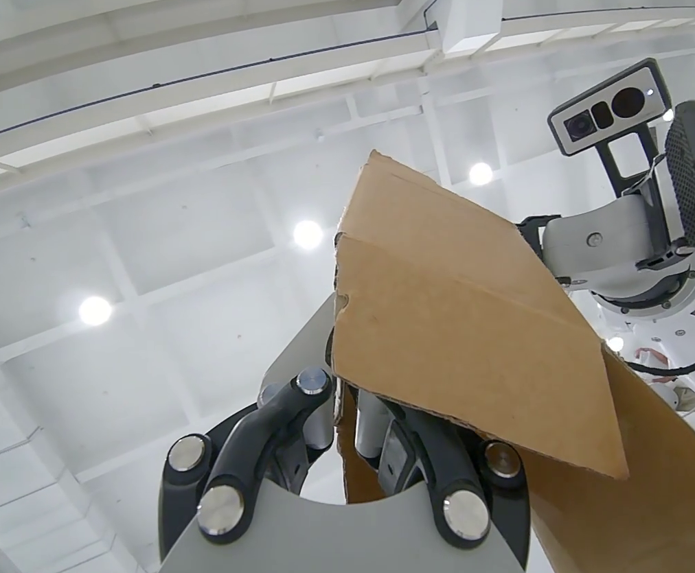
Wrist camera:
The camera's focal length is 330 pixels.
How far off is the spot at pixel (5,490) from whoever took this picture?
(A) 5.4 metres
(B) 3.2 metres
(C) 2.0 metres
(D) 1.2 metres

B

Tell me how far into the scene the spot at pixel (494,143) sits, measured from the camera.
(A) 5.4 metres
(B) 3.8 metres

B

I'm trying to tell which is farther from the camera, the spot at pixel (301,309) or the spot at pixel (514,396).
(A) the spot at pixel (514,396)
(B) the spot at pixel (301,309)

B

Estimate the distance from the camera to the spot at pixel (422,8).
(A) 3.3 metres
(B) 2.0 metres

A

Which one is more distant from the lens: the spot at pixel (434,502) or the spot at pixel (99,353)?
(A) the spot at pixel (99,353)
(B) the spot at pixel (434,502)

A

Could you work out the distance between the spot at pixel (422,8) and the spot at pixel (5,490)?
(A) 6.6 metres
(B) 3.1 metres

A

